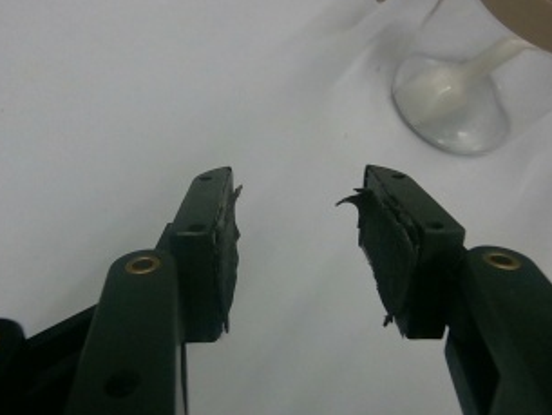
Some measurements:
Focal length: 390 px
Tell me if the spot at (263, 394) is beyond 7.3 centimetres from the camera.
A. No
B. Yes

B. Yes

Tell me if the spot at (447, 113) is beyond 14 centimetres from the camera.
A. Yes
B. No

A. Yes

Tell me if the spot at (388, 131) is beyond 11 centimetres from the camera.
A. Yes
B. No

A. Yes

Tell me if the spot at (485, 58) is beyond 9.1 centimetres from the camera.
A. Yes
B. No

A. Yes

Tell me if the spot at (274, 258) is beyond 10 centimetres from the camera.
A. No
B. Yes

B. Yes

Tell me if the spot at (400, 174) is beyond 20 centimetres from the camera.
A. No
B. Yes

A. No

